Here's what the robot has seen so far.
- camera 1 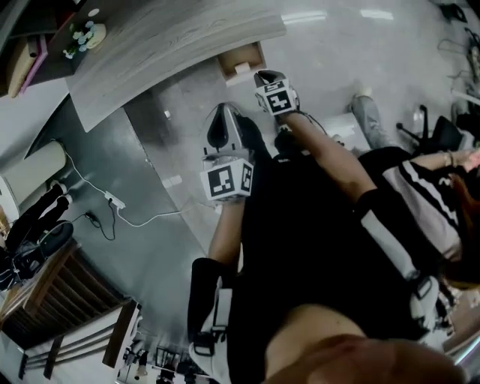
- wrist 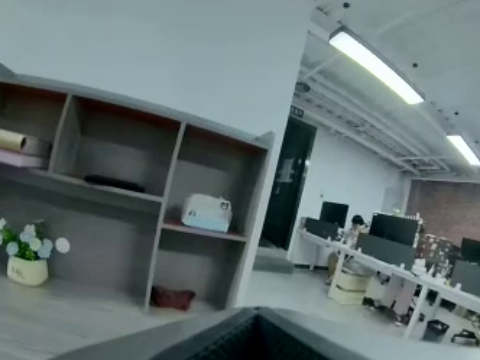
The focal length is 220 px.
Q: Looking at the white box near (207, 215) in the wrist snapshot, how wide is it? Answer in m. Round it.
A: 0.10 m
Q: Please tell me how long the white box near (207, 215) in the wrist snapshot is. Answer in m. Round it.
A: 0.14 m
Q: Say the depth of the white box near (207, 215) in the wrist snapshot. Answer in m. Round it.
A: 0.60 m
